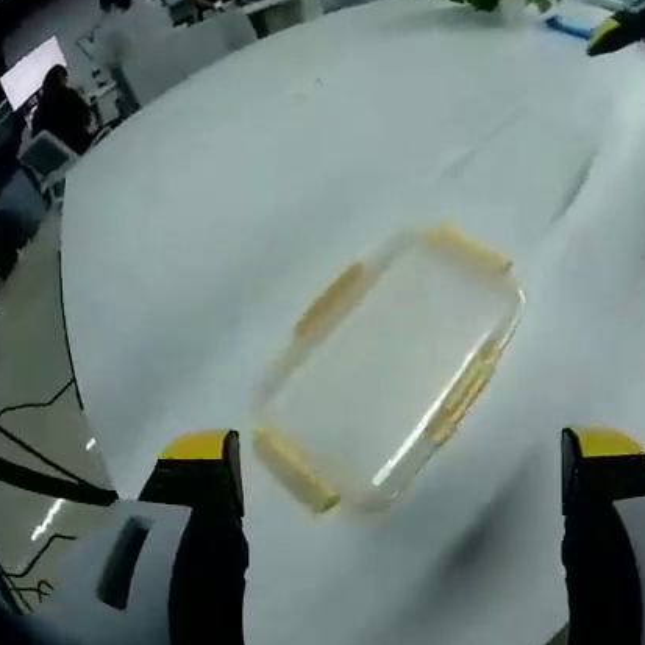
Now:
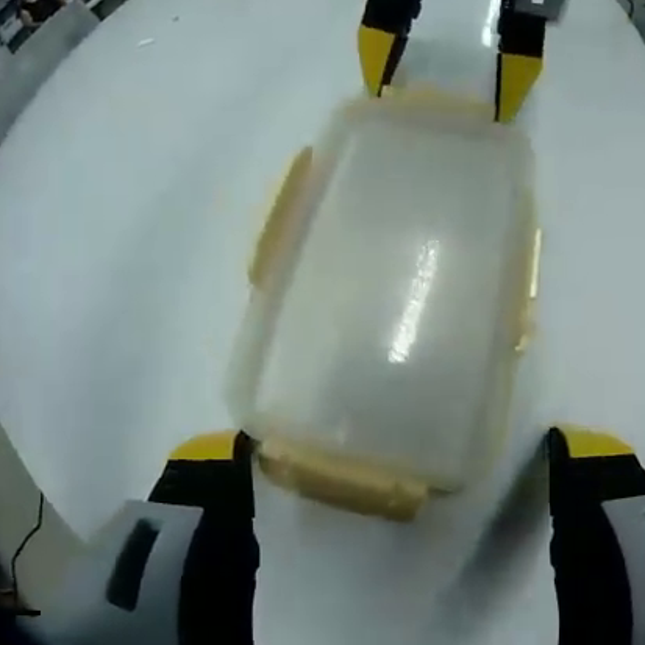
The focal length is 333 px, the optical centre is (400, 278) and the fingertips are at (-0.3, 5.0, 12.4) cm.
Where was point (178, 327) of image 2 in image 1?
[238, 340]
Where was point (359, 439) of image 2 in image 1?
[318, 453]
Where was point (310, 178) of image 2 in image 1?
[356, 282]
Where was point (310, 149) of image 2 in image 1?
[361, 264]
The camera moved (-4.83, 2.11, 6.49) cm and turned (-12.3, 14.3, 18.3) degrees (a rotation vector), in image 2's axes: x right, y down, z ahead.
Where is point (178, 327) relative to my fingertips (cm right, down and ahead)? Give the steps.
In image 1: (238, 340)
Lens distortion: too large to triangulate
Depth by eye ≈ 13.3 cm
Right of the camera ≈ -10.7 cm
Down from the camera ≈ 2.4 cm
Offset = (right, down, depth) − fingertips = (-10.7, 2.4, 13.3) − (-0.3, 5.0, 12.4) = (-10.4, -2.6, 0.9) cm
Between the fingers? no
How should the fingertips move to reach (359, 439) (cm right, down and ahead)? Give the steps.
In image 1: (318, 453)
Lens distortion: large, but it has little effect on this depth
With the camera's turn undone = (318, 453) rotated by (12.3, -14.3, -18.3) degrees = (285, 408)
Parallax in x = 285 − 359 = -74 px
Pixels from centre = 285 − 400 = -115 px
Depth = (focal length × move right − pixels from centre × move ahead) ÷ parallax = (333 × (-4.83) − (-115) × 6.49) ÷ (-74) = (-1608.39 − (-746.35)) ÷ (-74) = -862.04 ÷ (-74) = 11.6 cm
Right of the camera ≈ -1.6 cm
Down from the camera ≈ 6.1 cm
Offset = (right, down, depth) − fingertips = (-1.6, 6.1, 11.6) − (-0.3, 5.0, 12.4) = (-1.3, 1.1, -0.8) cm
Between the fingers? maybe
